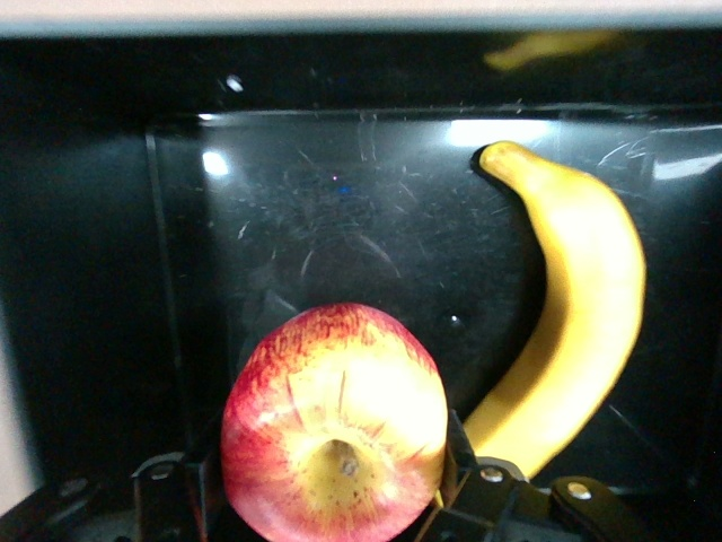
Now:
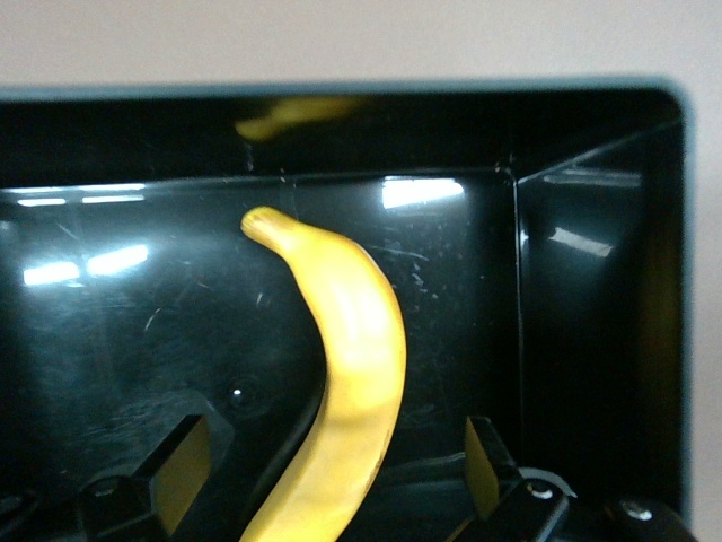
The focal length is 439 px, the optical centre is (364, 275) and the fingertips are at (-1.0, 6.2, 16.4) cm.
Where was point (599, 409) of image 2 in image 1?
out of view
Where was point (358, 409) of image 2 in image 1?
[596, 341]
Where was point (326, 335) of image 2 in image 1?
[566, 270]
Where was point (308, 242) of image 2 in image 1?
[556, 178]
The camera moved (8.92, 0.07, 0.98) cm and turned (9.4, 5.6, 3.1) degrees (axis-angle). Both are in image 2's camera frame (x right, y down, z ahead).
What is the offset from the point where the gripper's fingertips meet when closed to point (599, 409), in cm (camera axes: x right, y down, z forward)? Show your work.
Match in image 1: out of view, so can't triangulate
Depth by eye: about 18.1 cm
Right of the camera = (x - centre x) * depth / focal length = (599 - 364) * 18.1 / 439 = 9.7 cm
Down from the camera = (y - centre y) * depth / focal length = (409 - 275) * 18.1 / 439 = 5.5 cm
From the fingertips = (right, down, depth) - fingertips = (9.7, 5.5, 18.1) - (-1.0, 6.2, 16.4) = (10.7, -0.7, 1.7) cm
Between the fingers? no
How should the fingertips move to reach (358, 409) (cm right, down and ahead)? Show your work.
Match in image 1: (596, 341)
Lens distortion: small
With the camera's turn undone = (596, 341) rotated by (-9.4, -5.6, -3.1) degrees = (556, 401)
Parallax in x = 556 - 358 = 198 px
Pixels from centre = 556 - 364 = 192 px
Depth = (focal length * move right - pixels from centre * move ahead) / parallax = (439 * 8.92 - 192 * 0.98) / 198 = (3915.88 - 188.16) / 198 = 3727.72 / 198 = 18.8 cm
Right of the camera = (x - centre x) * depth / focal length = (358 - 364) * 18.8 / 439 = -0.3 cm
Down from the camera = (y - centre y) * depth / focal length = (409 - 275) * 18.8 / 439 = 5.7 cm
From the fingertips = (right, down, depth) - fingertips = (-0.3, 5.7, 18.8) - (-1.0, 6.2, 16.4) = (0.7, -0.5, 2.4) cm
Between the fingers? no
